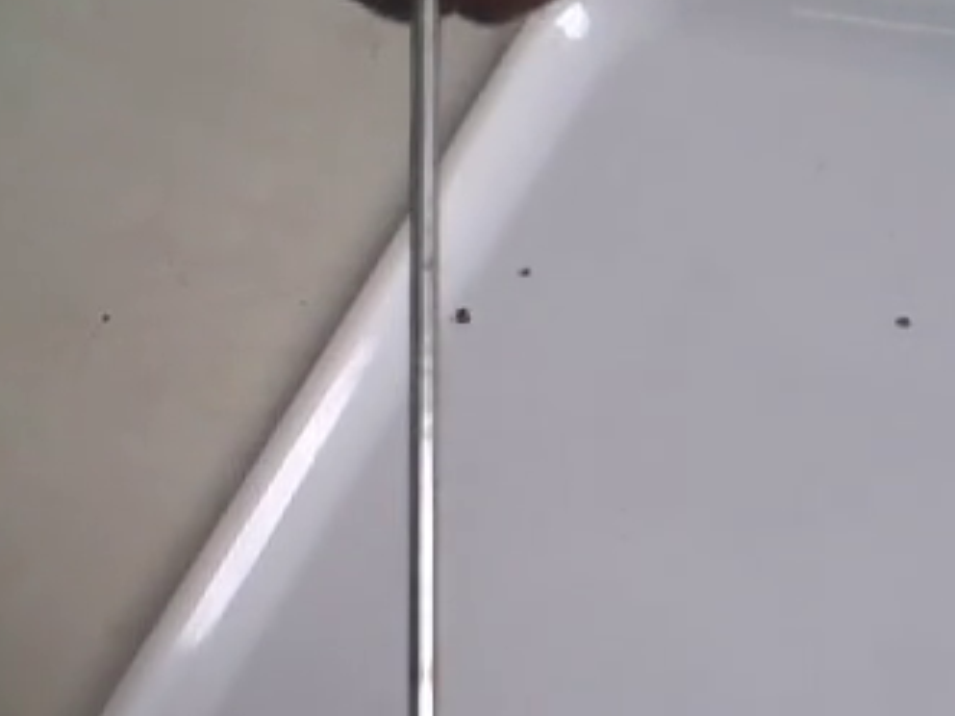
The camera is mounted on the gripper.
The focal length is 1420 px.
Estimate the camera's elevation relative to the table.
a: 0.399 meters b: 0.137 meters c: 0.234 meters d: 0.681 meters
c: 0.234 meters
